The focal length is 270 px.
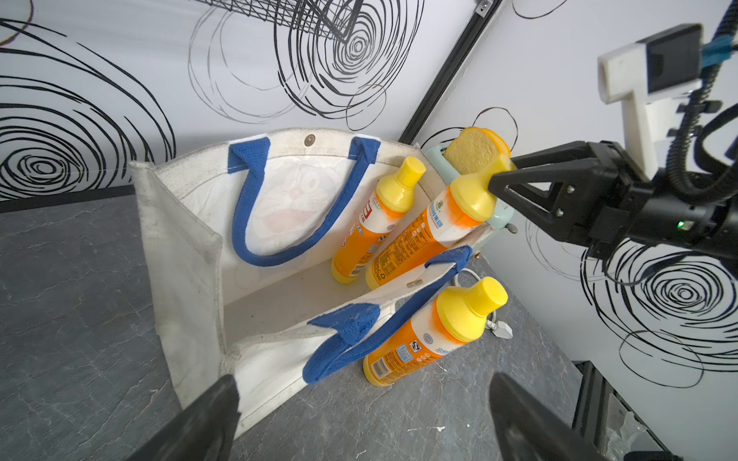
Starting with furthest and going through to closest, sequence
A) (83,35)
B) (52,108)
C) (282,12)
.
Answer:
1. (282,12)
2. (52,108)
3. (83,35)

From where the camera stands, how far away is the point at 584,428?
0.528 m

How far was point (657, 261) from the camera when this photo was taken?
54.2cm

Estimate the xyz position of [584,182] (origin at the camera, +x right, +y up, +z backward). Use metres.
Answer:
(0.169, 0.035, -0.215)

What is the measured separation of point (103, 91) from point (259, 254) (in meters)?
0.272

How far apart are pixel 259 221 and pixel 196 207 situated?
98 mm

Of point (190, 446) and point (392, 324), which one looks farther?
point (392, 324)

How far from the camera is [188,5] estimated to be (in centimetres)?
32.2

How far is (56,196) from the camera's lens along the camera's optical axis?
35.8 centimetres

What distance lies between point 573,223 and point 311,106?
488 mm

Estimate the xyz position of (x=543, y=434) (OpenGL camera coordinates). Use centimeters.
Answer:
(4.4, -4.8, -6.8)

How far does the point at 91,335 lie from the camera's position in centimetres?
28.1

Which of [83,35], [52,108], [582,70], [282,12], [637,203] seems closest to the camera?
[637,203]

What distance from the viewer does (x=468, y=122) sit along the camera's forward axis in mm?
727

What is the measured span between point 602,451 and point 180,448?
0.738 meters

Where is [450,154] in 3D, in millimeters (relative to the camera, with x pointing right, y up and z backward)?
(174, 152, -578)

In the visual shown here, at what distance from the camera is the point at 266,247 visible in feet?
1.156

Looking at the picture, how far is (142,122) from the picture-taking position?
378 millimetres

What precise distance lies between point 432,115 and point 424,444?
0.736 m

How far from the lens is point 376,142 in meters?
0.324

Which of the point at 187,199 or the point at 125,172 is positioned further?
the point at 125,172

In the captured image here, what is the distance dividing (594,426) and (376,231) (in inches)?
23.52

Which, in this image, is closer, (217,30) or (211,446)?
(211,446)
